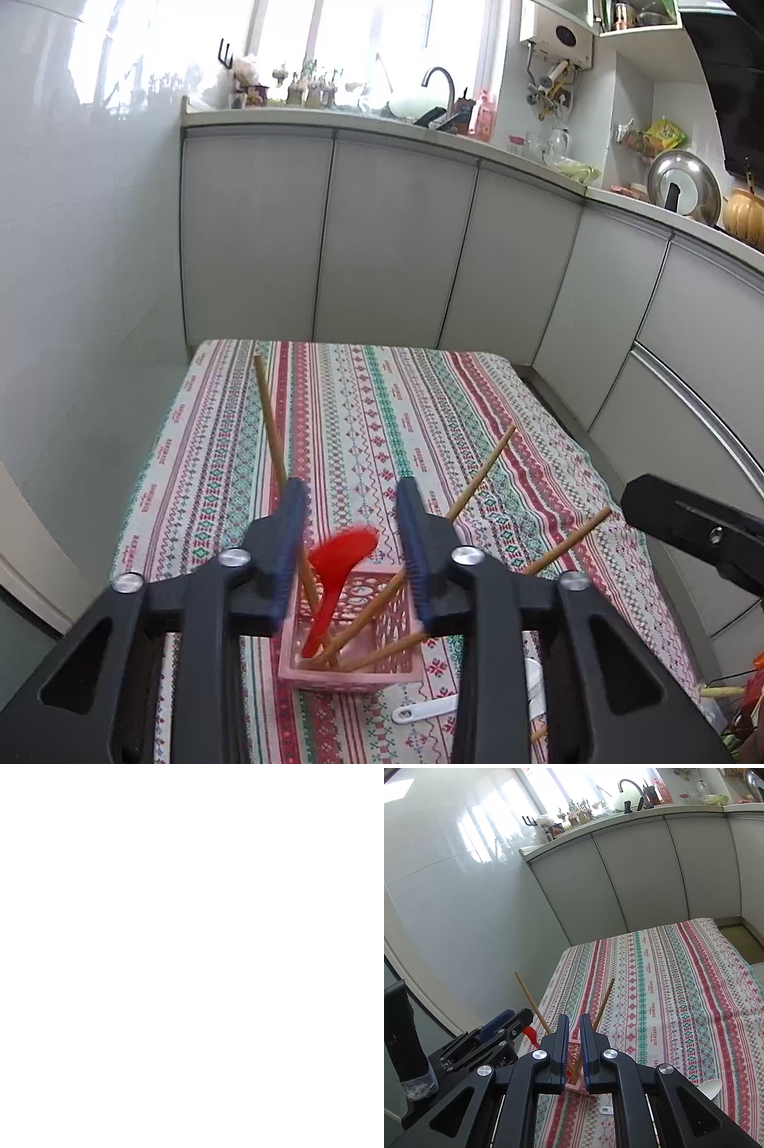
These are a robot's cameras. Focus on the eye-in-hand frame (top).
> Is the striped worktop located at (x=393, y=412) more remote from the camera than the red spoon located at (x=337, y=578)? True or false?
true
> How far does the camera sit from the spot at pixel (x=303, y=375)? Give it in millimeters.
approx. 551 millimeters
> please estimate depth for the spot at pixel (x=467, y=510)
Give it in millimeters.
approx. 389 millimeters
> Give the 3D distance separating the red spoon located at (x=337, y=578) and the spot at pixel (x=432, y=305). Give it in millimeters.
approx. 1038 millimeters
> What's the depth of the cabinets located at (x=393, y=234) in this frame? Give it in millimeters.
approx. 951 millimeters
